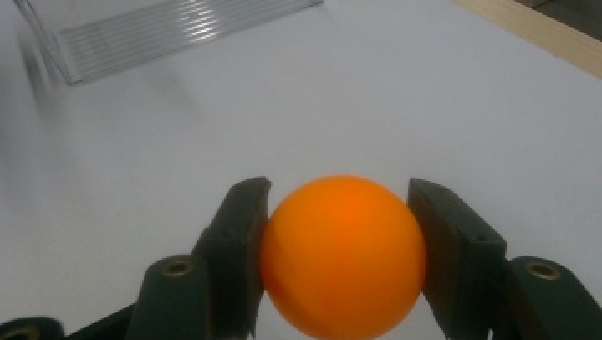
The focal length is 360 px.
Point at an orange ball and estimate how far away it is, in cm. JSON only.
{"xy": [341, 248], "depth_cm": 7.1}
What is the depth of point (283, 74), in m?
0.301
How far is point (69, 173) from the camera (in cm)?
24.0
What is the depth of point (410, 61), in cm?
31.1
